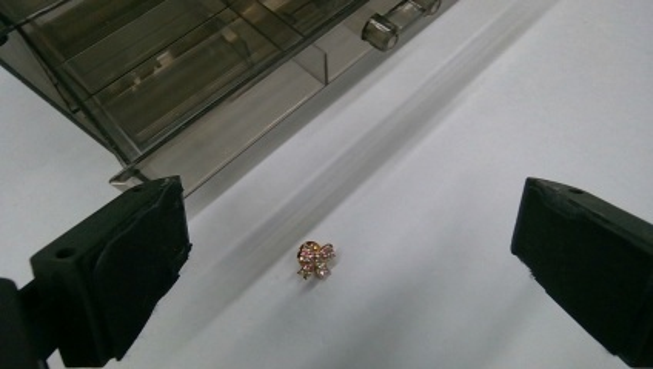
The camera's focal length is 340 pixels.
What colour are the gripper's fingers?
Black
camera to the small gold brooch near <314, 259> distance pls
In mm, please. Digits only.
133
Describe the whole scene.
A small, sparkly bow-like ornament lies on a pale surface between two dark gripper fingers. Behind it, at the upper left, is part of a see-through plastic container with dividers. A soft streak of reflected light runs diagonally across the surface.
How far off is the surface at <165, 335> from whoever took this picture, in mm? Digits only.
129
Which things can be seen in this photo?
A small jewelled ornament, a see-through compartment box, gripper fingers and a pale surface
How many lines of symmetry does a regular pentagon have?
A regular pentagon has five lines of symmetry.
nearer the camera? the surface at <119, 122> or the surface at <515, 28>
surface at <119, 122>
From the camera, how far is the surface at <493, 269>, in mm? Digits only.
131
